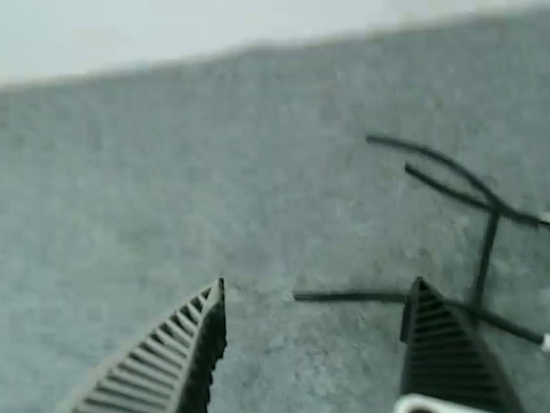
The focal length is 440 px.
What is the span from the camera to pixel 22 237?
0.321 meters

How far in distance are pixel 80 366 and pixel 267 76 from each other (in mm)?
252

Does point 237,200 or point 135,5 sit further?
point 135,5

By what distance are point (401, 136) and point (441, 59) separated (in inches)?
3.13

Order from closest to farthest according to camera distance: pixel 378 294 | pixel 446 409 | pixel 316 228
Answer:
1. pixel 446 409
2. pixel 378 294
3. pixel 316 228

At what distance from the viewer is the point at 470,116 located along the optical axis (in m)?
0.298

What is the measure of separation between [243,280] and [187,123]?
5.81 inches

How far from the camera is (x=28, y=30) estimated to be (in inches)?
16.39

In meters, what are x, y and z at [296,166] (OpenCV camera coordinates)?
(0.015, -0.028, 0.305)

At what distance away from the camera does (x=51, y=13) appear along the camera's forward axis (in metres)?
0.401

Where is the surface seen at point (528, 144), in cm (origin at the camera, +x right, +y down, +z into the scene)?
(15.8, -3.9, 27.7)

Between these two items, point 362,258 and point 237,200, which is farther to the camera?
point 237,200

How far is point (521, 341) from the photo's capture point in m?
0.219

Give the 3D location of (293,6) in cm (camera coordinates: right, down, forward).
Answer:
(1.6, -17.2, 38.1)

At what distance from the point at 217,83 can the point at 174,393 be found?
1.044ft

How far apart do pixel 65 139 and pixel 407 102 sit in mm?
276

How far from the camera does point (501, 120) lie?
0.291 metres

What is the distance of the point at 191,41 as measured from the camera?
0.411 metres

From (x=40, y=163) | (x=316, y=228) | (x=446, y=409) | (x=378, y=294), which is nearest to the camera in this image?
(x=446, y=409)

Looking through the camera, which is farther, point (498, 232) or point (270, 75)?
point (270, 75)

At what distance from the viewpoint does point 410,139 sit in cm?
29.8

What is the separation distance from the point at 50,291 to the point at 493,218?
11.14 inches

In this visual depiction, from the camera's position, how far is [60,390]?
0.254 meters
